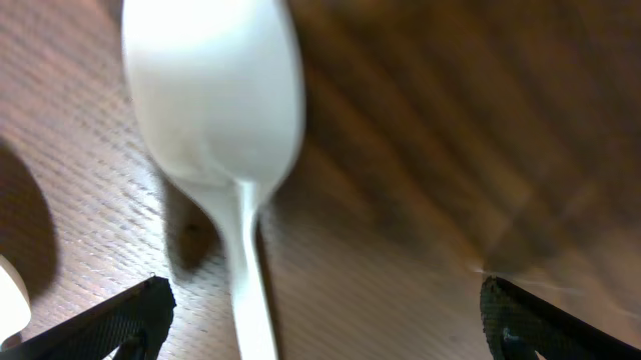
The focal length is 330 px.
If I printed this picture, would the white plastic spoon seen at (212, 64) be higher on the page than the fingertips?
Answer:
yes
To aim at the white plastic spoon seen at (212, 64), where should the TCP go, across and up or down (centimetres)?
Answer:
2.2 cm left / 6.4 cm up
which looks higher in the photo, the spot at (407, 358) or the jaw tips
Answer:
the jaw tips
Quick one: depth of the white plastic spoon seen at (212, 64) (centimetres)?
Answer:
6.9 cm
